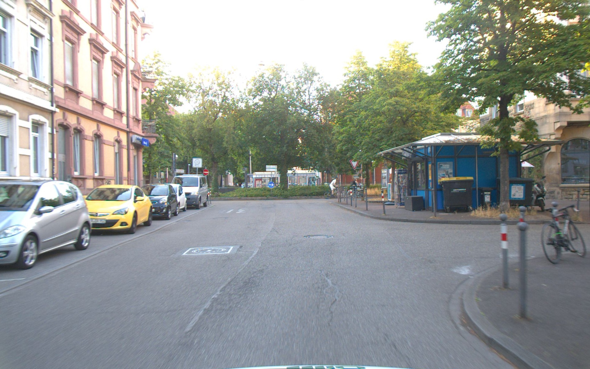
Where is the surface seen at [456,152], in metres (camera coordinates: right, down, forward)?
(6.44, -1.11, 20.38)

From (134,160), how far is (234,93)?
55.1 ft

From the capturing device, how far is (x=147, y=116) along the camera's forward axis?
126 ft

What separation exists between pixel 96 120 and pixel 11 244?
17.6 m

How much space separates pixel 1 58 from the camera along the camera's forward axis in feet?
56.6

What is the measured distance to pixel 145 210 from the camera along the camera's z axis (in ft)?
55.9

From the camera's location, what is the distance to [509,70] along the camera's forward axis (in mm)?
16512

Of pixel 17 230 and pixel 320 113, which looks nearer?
pixel 17 230

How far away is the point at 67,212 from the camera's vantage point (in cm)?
1070

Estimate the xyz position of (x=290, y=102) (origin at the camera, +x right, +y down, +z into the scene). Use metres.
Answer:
(-0.80, -6.79, 44.76)

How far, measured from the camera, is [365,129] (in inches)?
1272

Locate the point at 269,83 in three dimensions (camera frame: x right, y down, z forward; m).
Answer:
(-2.95, -9.19, 48.68)

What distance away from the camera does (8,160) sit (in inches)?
683

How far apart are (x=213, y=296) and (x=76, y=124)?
19.0 m

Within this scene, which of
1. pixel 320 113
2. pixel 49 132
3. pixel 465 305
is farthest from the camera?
pixel 320 113

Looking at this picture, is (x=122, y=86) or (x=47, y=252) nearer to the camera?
(x=47, y=252)

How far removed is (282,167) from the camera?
48353 mm

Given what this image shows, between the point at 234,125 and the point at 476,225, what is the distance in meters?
37.0

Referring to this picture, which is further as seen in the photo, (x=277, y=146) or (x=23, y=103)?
(x=277, y=146)

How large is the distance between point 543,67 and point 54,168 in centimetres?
1840

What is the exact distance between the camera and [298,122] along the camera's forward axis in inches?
1724

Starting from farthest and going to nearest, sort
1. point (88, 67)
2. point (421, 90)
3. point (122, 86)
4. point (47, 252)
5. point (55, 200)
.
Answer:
1. point (122, 86)
2. point (88, 67)
3. point (421, 90)
4. point (55, 200)
5. point (47, 252)

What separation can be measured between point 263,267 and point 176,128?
39.6 metres
